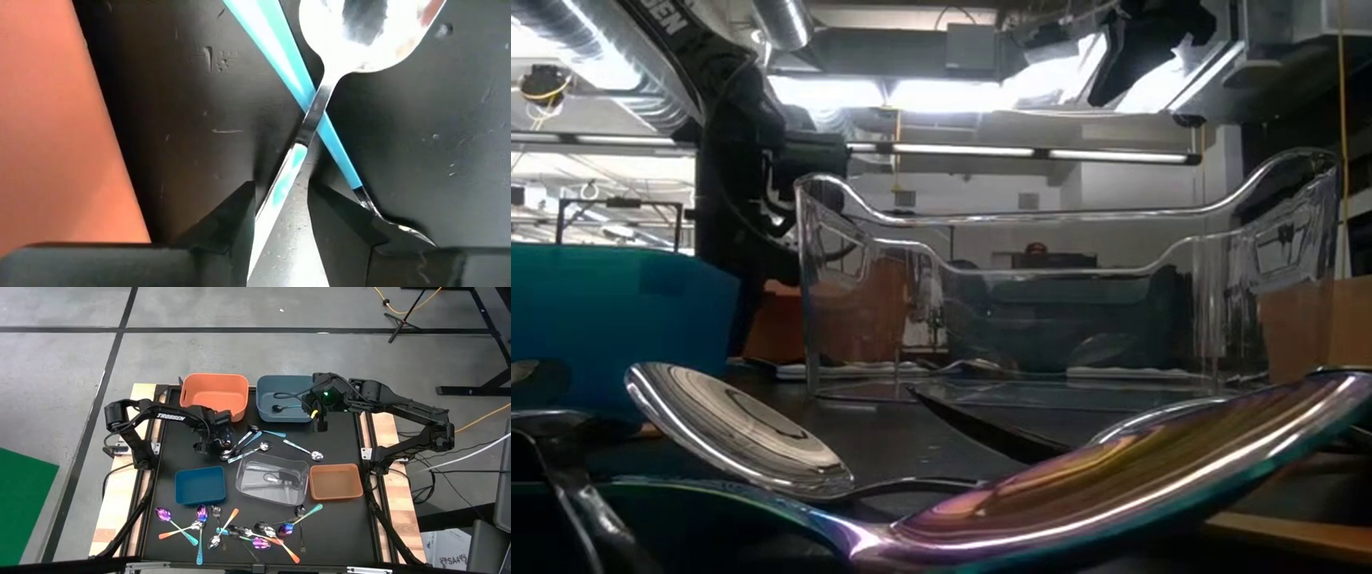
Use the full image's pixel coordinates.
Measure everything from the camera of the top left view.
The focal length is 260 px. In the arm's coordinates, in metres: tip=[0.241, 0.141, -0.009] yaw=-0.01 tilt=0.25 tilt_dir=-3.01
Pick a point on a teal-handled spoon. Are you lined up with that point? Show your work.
Teal-handled spoon: at (319, 95)
Going straight down, the gripper lands at: (282, 189)
Offset right in the picture ≈ 0.013 m
Offset up in the picture ≈ 0.041 m
Picture right, in the arm's axes = (cos(yaw), sin(yaw)) = (cos(-0.01), sin(-0.01)) = (1.000, -0.010)
Picture up, in the arm's axes = (-sin(yaw), cos(yaw)) = (0.010, 1.000)
Move = offset right × picture right + offset up × picture up = 0.013 × (1.000, -0.010) + 0.041 × (0.010, 1.000) = (0.013, 0.041) m
New position = tip + move = (0.241, 0.141) + (0.013, 0.041) = (0.254, 0.182) m
Length of the move = √(0.013² + 0.041²) = 0.043 m
Lined up (within 0.02 m)? 0.043 ≥ 0.02, so no
